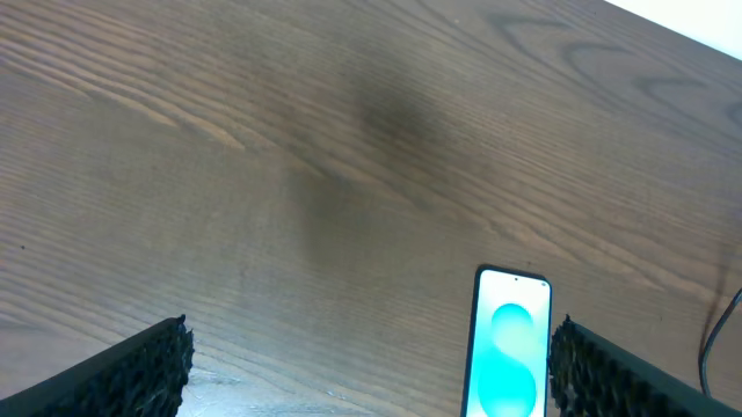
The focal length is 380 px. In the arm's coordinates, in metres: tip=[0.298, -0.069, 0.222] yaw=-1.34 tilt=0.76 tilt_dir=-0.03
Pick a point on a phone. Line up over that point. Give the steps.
Phone: at (506, 381)
Where the gripper would land: (307, 321)
Error right in the picture: about 0.173 m
Error up in the picture: about -0.050 m
Picture right, in the arm's axes = (cos(yaw), sin(yaw)) = (cos(-1.34), sin(-1.34)) = (0.229, -0.973)
Picture up, in the arm's axes = (-sin(yaw), cos(yaw)) = (0.973, 0.229)
Move = error right * picture right + error up * picture up = 0.173 * (0.229, -0.973) + (-0.050) * (0.973, 0.229) = (-0.009, -0.180) m
New position = tip + move = (0.298, -0.069) + (-0.009, -0.180) = (0.289, -0.249) m
Length of the move = sqrt((-0.009)^2 + (-0.180)^2) = 0.180 m
Lined up to begin with (within 0.02 m)? 0.180 >= 0.02, so no
